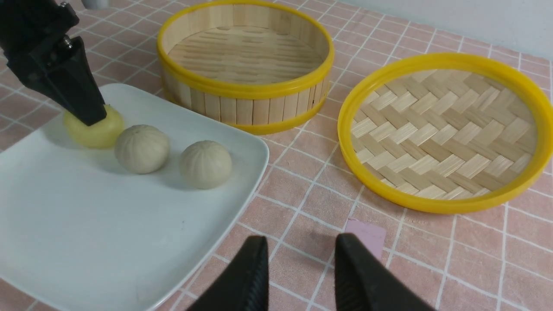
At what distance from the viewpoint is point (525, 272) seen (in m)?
0.361

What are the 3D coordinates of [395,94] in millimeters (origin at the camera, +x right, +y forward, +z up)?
(140, 497, 86)

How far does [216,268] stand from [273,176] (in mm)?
121

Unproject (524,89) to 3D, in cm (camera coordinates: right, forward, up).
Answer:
(26.5, 43.6, 8.2)

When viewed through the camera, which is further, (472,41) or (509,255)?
(472,41)

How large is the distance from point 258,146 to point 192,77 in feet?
0.348

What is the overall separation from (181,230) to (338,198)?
15.9 cm

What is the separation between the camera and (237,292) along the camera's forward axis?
0.084m

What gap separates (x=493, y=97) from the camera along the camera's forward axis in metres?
0.453

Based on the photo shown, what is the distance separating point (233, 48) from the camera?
0.552 m

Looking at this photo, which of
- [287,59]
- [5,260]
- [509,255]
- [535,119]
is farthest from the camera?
[287,59]

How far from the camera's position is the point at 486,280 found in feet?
1.152

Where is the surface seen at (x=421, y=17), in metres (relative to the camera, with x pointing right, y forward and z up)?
(0.246, 0.710, 0.263)

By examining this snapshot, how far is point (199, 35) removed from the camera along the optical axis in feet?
1.833

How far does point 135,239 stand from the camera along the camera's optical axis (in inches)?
13.85

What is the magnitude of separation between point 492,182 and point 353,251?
34.7cm

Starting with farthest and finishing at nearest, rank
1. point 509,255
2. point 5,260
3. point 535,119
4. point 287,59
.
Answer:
1. point 287,59
2. point 535,119
3. point 509,255
4. point 5,260

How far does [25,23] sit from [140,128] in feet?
0.419

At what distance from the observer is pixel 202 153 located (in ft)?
1.237

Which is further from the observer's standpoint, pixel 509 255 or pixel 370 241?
pixel 509 255

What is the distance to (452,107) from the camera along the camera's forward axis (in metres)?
0.469

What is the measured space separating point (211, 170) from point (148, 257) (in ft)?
0.313

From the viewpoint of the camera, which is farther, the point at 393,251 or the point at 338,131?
the point at 338,131
